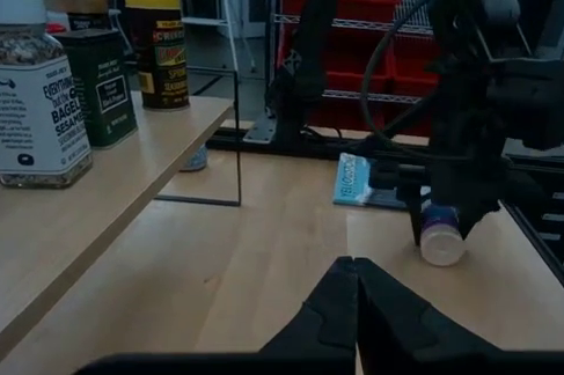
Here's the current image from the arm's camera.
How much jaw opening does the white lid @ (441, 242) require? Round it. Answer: Probably around 5 cm.
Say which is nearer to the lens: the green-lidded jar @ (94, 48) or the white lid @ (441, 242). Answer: The nearer one is the green-lidded jar.
